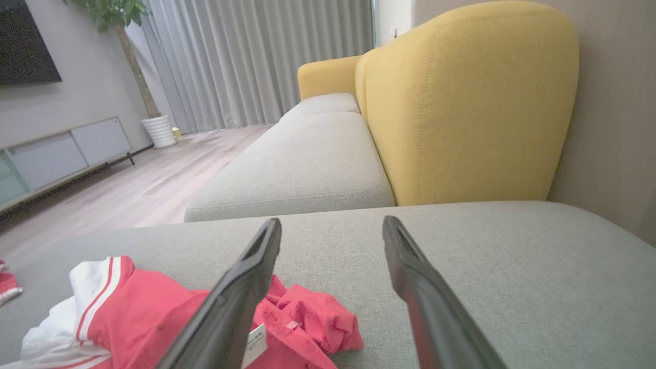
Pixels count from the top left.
Taking 80 centimetres as the threshold, is the spot at pixel (395, 160) beyond it from the camera? Return a boolean.
False
Taking 90 centimetres as the threshold, is the spot at pixel (312, 226) beyond it from the camera? Return a boolean.
False
Taking 41 centimetres as the threshold, is the spot at pixel (496, 318) beyond it from the camera? Return a boolean.
False
Taking 4 centimetres as the threshold, is the spot at pixel (463, 346) beyond it from the camera? Return a boolean.
True
Taking 640 centimetres as the threshold, is the spot at pixel (377, 35) beyond it from the camera? Return a boolean.
False
Taking 700 centimetres as the threshold, is the spot at pixel (185, 43) beyond it from the camera? Return a boolean.
False
